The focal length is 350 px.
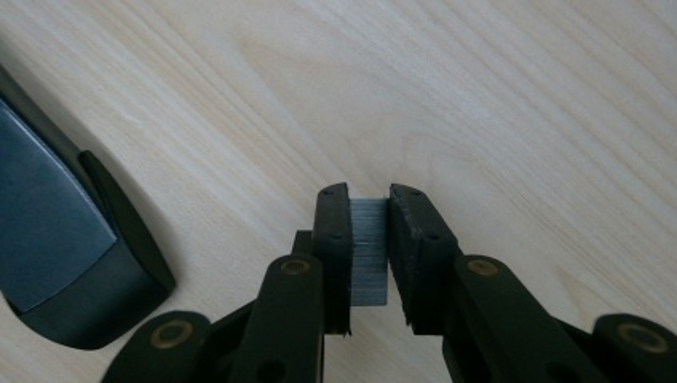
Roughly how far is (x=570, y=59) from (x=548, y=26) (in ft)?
0.053

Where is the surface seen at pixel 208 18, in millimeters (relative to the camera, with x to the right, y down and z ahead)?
(-51, -68, 135)

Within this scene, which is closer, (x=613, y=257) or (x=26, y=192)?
(x=26, y=192)

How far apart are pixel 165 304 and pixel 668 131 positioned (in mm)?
214

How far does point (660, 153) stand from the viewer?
0.139m

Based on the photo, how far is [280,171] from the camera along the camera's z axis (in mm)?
137

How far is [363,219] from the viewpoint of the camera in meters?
0.106

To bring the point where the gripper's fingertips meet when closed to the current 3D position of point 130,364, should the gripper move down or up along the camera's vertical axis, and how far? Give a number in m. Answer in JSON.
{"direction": "down", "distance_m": 0.019}

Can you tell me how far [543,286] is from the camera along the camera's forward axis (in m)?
0.140

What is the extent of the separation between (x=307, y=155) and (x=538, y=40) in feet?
0.338

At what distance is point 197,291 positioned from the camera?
0.139 m

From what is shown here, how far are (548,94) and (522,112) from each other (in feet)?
0.041

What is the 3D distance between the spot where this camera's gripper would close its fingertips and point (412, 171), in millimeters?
36

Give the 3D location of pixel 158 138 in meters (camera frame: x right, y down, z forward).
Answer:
(-0.071, -0.021, 0.136)

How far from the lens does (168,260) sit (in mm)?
138

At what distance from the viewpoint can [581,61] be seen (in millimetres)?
138

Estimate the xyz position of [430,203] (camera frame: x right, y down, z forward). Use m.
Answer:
(0.024, 0.003, 0.091)

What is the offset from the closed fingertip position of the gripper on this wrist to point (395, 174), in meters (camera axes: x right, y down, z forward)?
(0.014, -0.013, 0.026)

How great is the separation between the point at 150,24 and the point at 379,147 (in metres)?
0.102

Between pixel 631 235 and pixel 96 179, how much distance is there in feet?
0.687

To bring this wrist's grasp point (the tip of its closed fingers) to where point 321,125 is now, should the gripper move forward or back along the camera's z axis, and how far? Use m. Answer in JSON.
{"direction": "forward", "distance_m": 0.025}

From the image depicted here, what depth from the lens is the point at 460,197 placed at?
0.139 meters

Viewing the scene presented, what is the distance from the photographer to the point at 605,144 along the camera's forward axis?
0.139 meters
